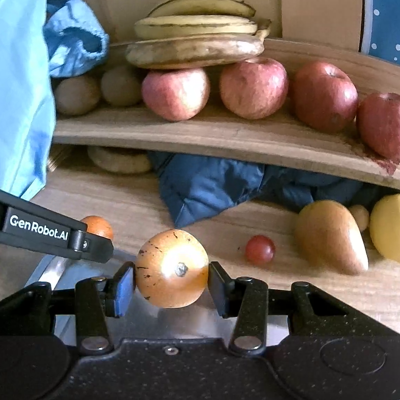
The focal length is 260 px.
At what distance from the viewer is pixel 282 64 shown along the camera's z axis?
0.753 ft

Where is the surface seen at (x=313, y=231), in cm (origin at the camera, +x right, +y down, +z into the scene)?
(9.0, 2.4, 19.1)

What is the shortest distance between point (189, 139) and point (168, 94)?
0.045 meters

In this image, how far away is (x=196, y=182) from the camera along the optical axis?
9.38 inches

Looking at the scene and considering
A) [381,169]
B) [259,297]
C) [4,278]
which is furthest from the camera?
[4,278]

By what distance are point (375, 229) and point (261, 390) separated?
21.3 cm

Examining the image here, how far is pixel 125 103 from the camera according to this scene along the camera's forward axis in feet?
0.888

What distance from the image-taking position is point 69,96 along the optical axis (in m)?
0.260

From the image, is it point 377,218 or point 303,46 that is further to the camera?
point 303,46

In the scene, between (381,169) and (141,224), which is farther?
(141,224)

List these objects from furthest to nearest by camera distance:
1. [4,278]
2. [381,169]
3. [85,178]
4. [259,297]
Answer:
[85,178], [4,278], [381,169], [259,297]

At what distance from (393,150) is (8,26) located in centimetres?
40.8

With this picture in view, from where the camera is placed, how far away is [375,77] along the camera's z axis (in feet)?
0.682

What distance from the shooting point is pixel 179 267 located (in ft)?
0.426

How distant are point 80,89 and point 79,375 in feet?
0.978

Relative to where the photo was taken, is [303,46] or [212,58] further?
[303,46]

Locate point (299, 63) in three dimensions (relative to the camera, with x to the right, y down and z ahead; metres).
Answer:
(0.104, -0.138, 0.226)

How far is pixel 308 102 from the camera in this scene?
0.673 ft

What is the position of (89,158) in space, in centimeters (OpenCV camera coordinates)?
(-14.8, -5.7, 32.8)

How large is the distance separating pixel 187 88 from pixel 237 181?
94mm

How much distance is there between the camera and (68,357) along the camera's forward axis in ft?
0.147

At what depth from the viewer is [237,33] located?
195mm

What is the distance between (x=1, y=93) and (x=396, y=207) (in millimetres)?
404
